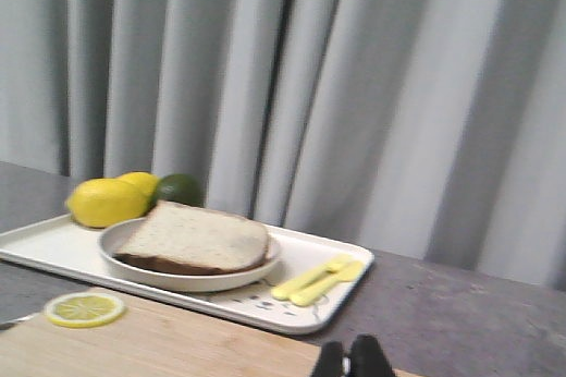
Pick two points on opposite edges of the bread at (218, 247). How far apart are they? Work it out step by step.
True span ≈ 13.6 cm
Opposite edges: (136, 231), (265, 256)
Span in the image = √((265 - 136)² + (256 - 231)²) = 131 px
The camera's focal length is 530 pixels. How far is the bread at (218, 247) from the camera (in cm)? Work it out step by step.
Depth = focal length · true span / span in the image = 530 · 13.6 / 131 = 55.0 cm
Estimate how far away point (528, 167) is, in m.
0.74
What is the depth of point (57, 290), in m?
0.51
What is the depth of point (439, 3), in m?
0.71
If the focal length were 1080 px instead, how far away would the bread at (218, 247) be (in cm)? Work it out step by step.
Depth = focal length · true span / span in the image = 1080 · 13.6 / 131 = 112.1 cm
